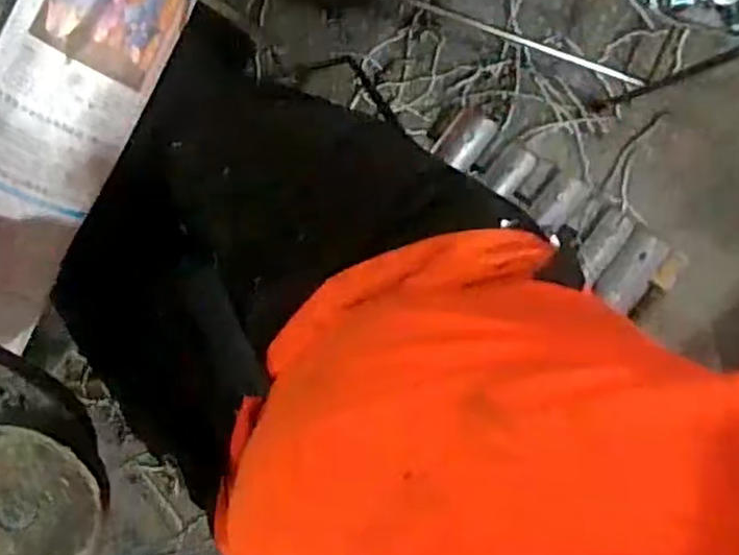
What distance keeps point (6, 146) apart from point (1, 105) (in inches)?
1.15

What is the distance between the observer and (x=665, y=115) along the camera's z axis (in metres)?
1.295

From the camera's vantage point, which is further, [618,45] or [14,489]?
[618,45]

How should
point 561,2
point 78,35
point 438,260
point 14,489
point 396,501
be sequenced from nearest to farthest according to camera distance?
point 396,501
point 14,489
point 78,35
point 438,260
point 561,2

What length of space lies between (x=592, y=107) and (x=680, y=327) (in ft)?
1.368

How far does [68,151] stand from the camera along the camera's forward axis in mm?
489

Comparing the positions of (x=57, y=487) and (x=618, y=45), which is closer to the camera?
(x=57, y=487)

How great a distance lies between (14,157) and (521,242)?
369mm

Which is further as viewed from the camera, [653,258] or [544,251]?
[653,258]

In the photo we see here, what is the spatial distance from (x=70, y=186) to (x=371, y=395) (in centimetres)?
29.0

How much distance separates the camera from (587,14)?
1.216 m

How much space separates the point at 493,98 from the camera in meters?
1.247

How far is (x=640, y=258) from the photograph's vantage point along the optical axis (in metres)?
0.693

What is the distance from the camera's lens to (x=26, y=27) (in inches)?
17.54

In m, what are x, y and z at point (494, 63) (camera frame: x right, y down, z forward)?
(0.197, -0.353, 1.230)

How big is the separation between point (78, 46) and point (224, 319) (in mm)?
233

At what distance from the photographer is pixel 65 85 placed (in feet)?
1.535

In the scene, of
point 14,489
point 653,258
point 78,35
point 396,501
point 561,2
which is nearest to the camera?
point 396,501

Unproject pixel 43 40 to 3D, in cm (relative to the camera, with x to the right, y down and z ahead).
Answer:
(-22.0, -16.1, 45.0)

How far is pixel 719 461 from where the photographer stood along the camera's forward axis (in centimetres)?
22.6

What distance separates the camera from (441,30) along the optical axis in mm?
1206

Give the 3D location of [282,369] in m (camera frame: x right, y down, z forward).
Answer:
(-0.060, 0.062, 0.493)

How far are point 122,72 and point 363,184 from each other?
215 mm
